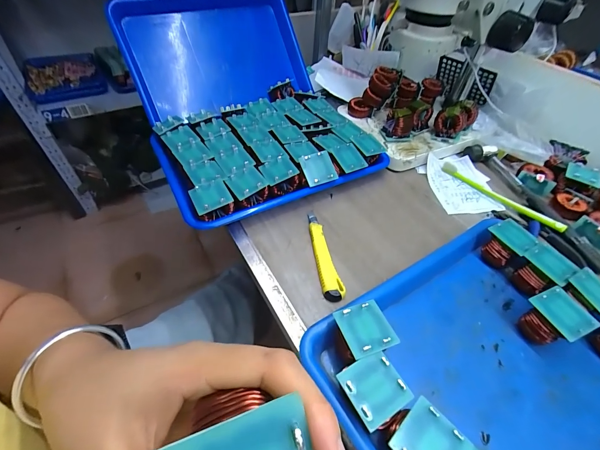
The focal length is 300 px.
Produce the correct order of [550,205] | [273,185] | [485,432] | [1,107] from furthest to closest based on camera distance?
[1,107] → [550,205] → [273,185] → [485,432]

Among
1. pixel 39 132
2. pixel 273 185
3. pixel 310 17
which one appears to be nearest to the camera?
pixel 273 185

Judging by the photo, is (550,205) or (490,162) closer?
(550,205)

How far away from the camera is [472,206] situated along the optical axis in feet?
1.533

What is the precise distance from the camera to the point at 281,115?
528mm

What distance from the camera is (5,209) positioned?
1314mm

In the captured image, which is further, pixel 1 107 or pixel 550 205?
pixel 1 107

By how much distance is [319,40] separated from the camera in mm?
768

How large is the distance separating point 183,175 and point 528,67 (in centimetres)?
64.7

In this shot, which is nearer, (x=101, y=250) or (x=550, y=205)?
(x=550, y=205)

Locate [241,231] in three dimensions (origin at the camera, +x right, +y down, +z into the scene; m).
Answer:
(-0.079, 0.009, 0.401)

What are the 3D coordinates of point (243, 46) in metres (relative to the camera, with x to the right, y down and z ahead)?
(-0.141, -0.445, 0.740)

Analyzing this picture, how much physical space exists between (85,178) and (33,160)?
0.621 ft

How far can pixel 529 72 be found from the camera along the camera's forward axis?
562 mm

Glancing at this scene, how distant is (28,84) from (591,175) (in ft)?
5.484

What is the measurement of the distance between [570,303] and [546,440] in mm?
130

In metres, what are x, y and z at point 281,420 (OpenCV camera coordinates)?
(-0.006, 0.065, 0.098)

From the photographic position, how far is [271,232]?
0.410 meters

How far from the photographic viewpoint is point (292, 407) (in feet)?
0.326

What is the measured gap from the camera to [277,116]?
0.525 m

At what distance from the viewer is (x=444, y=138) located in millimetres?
526

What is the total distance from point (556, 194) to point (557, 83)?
24.7 centimetres

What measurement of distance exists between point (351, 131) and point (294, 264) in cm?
25.9
